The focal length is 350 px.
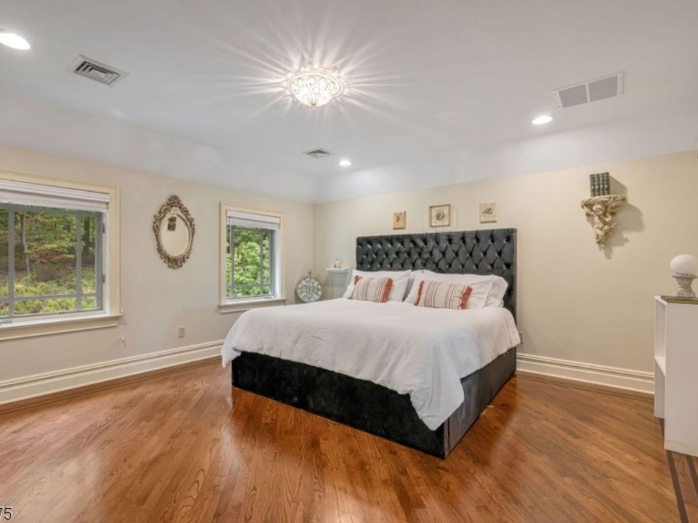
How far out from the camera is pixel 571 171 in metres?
3.62

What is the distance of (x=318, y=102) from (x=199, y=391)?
108 inches

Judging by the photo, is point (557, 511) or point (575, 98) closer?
point (557, 511)

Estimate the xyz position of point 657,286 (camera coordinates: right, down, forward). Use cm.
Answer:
(278, 22, 323)

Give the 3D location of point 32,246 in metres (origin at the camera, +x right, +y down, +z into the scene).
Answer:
(-2.87, -0.14, 3.02)

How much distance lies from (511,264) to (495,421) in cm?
182

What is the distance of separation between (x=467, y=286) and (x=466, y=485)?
2.09 meters

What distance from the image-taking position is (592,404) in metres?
2.98

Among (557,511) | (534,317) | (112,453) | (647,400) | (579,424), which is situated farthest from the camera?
(534,317)

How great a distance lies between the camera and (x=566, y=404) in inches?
118

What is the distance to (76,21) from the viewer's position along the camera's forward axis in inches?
71.7

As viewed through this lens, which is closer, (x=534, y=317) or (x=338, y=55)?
(x=338, y=55)

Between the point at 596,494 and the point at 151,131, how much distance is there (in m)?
4.39

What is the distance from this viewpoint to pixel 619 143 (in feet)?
11.0

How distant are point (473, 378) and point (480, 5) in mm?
2245

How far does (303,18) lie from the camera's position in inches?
72.9

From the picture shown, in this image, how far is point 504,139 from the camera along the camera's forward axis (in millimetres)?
3791

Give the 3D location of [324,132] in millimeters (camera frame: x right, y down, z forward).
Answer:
(-262, -1322, 3530)

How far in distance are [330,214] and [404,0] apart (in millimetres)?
3850

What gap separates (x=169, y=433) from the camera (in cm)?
235

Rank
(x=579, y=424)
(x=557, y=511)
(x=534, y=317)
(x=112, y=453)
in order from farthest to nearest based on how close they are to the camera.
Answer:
(x=534, y=317)
(x=579, y=424)
(x=112, y=453)
(x=557, y=511)

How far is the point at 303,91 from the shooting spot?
8.09 ft

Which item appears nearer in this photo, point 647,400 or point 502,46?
point 502,46
